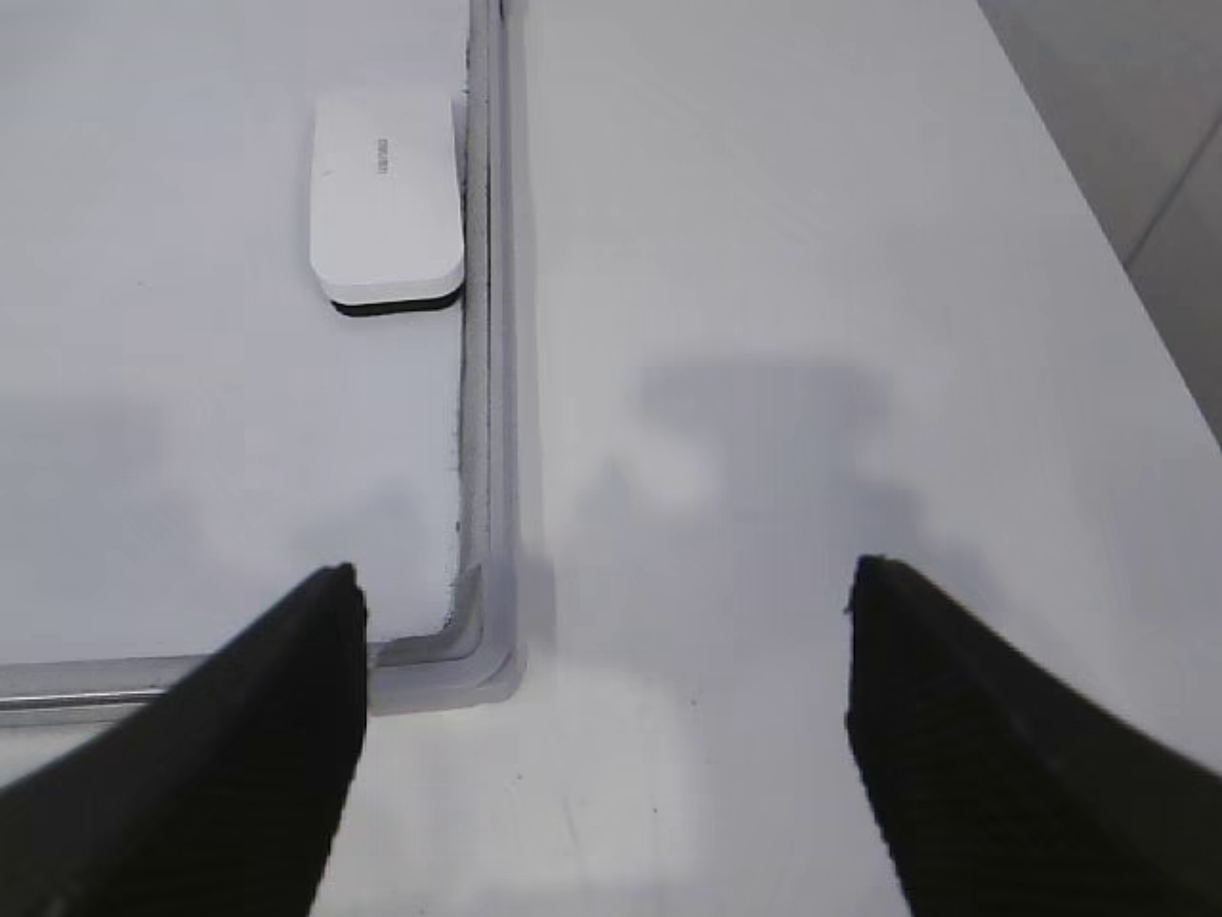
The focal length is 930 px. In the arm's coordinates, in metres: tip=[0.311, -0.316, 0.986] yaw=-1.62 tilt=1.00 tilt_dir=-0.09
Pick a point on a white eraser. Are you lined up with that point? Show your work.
White eraser: pixel (384, 176)
Where the gripper would land if lowered vertically: (550, 857)
Error right in the picture ≈ -0.080 m
Error up in the picture ≈ 0.276 m
Picture right, in the arm's axes = (cos(yaw), sin(yaw)) = (cos(-1.62), sin(-1.62)) = (-0.049, -0.999)
Picture up, in the arm's axes = (-sin(yaw), cos(yaw)) = (0.999, -0.049)
Move = error right × picture right + error up × picture up = -0.080 × (-0.049, -0.999) + 0.276 × (0.999, -0.049) = (0.280, 0.066) m
Goal = tip + move = (0.311, -0.316) + (0.280, 0.066) = (0.591, -0.250) m
Length of the move = √(0.280² + 0.066²) = 0.288 m
Lined up (within 0.02 m)? 0.288 ≥ 0.02, so no
